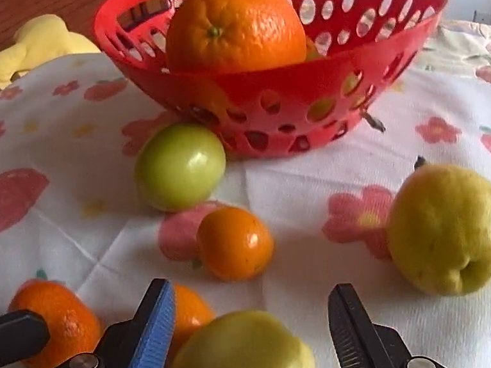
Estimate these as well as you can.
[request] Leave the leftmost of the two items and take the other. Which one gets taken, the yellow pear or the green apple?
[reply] the yellow pear
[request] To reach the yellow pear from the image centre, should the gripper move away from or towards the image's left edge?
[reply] away from
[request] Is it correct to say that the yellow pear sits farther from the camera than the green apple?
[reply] no
